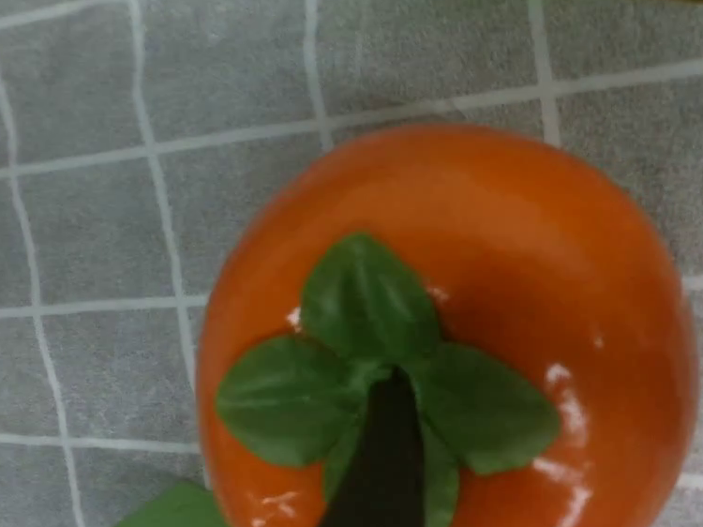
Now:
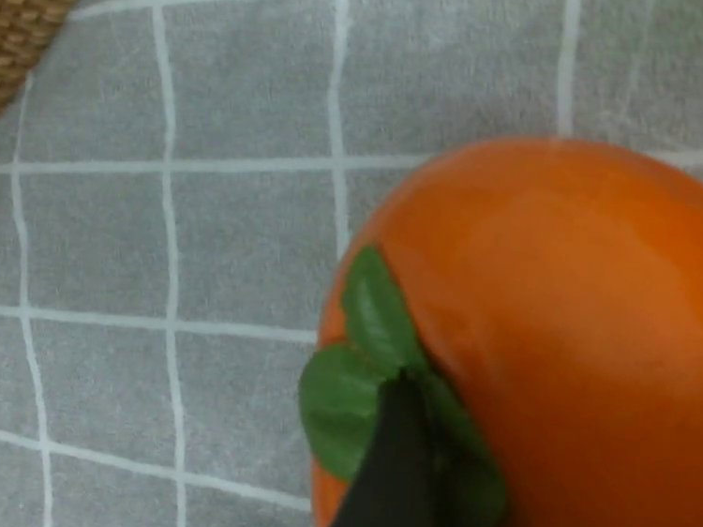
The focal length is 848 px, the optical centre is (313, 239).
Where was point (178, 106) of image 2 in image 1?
[16, 117]
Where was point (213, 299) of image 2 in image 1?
[70, 283]
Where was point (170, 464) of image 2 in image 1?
[56, 433]
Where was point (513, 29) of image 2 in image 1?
[267, 20]
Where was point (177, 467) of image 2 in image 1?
[62, 434]
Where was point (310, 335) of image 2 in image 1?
[155, 302]
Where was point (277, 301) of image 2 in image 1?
[122, 276]
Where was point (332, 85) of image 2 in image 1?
[136, 84]
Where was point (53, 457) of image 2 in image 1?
out of view
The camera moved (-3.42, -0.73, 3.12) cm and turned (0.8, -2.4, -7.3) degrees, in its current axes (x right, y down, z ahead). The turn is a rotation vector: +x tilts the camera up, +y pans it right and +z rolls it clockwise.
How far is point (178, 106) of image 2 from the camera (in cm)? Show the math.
Match in image 1: (16, 117)
Lens distortion: small
With the camera's turn undone = (16, 117) rotated by (-0.8, 2.4, 7.3) degrees = (73, 97)
Disparity in x = 73 − 178 = -105 px
Pixels from centre = 73 − 313 = -240 px
Depth = (focal length × move right − pixels from centre × move ahead) / disparity = (848 × (-3.42) − (-240) × 3.12) / (-105) = (-2900.16 − (-748.8)) / (-105) = -2151.36 / (-105) = 20.5 cm
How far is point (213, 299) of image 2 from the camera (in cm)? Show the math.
Match in image 1: (70, 283)
Lens distortion: small
With the camera's turn undone = (70, 283) rotated by (-0.8, 2.4, 7.3) degrees = (103, 266)
Disparity in x = 103 − 213 = -110 px
Pixels from centre = 103 − 313 = -210 px
Depth = (focal length × move right − pixels from centre × move ahead) / disparity = (848 × (-3.42) − (-210) × 3.12) / (-110) = (-2900.16 − (-655.2)) / (-110) = -2244.96 / (-110) = 20.4 cm
